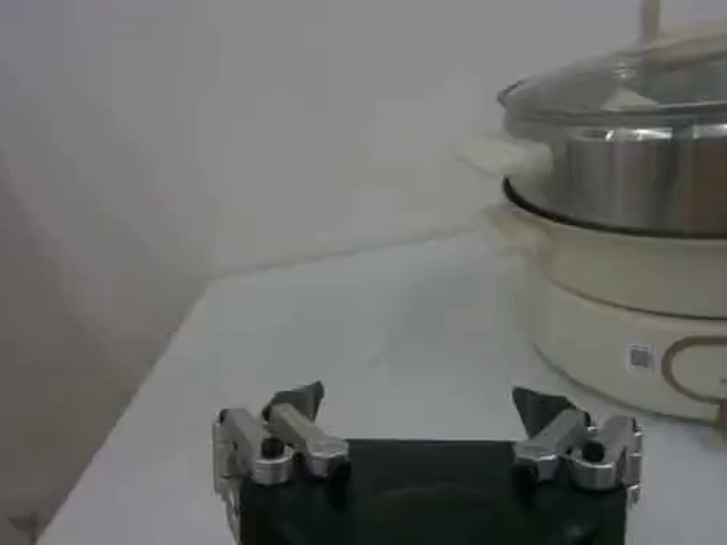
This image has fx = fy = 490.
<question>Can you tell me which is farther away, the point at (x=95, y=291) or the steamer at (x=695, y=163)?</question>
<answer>In terms of distance to the camera, between the point at (x=95, y=291) and the steamer at (x=695, y=163) the larger belongs to the point at (x=95, y=291).</answer>
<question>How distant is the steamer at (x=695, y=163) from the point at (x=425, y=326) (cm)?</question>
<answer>The segment joining the point at (x=425, y=326) and the steamer at (x=695, y=163) has a length of 31.2 cm.</answer>
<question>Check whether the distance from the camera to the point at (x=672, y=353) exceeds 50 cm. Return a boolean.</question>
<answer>False</answer>
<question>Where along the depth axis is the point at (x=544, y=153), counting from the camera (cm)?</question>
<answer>Looking through the camera, the point at (x=544, y=153) is about 29.9 cm away.</answer>
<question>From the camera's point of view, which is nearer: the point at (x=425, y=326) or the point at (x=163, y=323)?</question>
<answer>Between the point at (x=425, y=326) and the point at (x=163, y=323), the lens is nearest to the point at (x=425, y=326).</answer>
